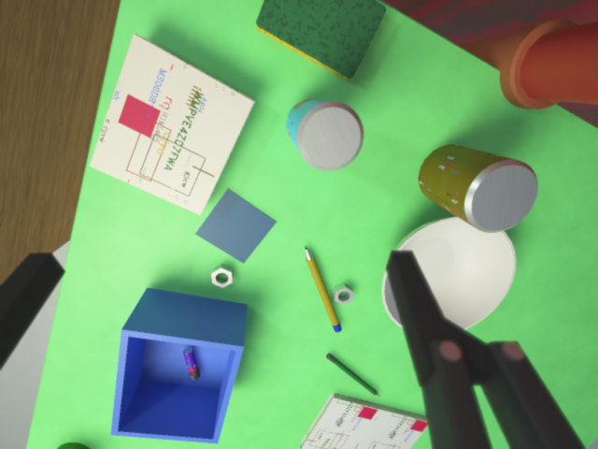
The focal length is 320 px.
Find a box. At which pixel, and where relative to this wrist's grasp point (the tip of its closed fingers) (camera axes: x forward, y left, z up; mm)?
[169, 126], offset (215, 105, 109)

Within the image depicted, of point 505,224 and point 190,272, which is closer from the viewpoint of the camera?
point 505,224

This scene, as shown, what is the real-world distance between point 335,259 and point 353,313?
9.8cm

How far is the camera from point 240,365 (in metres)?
0.49

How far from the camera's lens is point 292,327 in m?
0.47

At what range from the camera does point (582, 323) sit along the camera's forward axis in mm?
533

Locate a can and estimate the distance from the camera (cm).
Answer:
(325, 133), 24.4 cm

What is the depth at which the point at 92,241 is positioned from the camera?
1.298 feet

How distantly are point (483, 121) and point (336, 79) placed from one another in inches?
7.42

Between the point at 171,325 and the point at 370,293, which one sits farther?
the point at 370,293

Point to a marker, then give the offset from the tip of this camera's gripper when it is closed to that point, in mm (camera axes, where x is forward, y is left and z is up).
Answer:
(322, 290), offset (337, -57, -79)

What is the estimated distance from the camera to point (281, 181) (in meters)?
0.39

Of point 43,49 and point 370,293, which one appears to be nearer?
point 370,293

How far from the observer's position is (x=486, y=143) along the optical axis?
400 mm

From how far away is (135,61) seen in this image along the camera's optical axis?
0.30 meters

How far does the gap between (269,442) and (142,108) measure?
22.23 inches

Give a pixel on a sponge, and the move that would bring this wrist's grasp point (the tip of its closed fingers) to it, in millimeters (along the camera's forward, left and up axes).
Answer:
[323, 30], offset (204, -48, 199)

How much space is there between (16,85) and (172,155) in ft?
2.02

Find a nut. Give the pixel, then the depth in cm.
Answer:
(222, 281), 42.6 cm

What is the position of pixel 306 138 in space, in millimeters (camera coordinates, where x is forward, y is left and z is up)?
(244, -6, 65)

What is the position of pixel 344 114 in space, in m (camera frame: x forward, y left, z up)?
(0.240, -0.034, 0.082)

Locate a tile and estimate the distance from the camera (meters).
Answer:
[235, 226], 0.405 meters

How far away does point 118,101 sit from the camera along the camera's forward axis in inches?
12.09
